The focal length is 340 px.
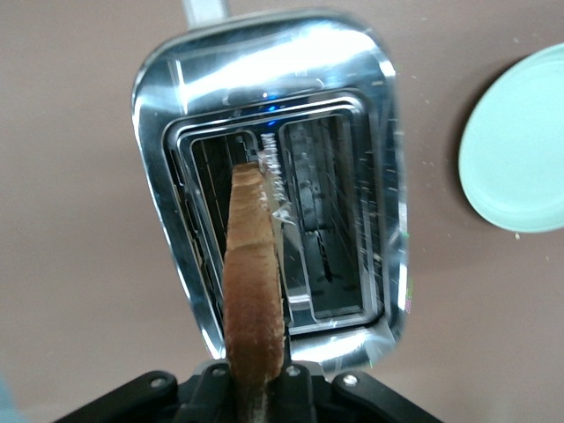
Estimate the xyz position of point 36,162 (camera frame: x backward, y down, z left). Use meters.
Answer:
(-0.374, -0.058, 0.275)

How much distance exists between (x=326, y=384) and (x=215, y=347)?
145 millimetres

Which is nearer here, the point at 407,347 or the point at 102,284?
the point at 102,284

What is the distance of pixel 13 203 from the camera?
39.1 cm

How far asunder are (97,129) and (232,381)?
34.3 centimetres

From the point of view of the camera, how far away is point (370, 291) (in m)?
0.23

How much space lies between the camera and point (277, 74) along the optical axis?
0.18 meters

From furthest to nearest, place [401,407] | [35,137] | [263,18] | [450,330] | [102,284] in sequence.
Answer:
[450,330] > [102,284] > [35,137] > [263,18] > [401,407]

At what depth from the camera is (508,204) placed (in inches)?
15.70

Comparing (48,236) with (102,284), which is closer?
(48,236)

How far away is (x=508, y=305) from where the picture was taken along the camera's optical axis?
464mm

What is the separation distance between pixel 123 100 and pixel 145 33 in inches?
2.71

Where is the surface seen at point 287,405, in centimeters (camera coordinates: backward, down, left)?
(-9.1, 5.1, -0.1)

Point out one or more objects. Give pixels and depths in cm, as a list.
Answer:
- toaster (265, 115): 18.5 cm
- bread slice (254, 292): 10.8 cm

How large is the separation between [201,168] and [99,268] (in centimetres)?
30.6

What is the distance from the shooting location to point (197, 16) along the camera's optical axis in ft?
0.68

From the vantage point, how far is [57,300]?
44.2 centimetres

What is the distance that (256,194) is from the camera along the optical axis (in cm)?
15.6
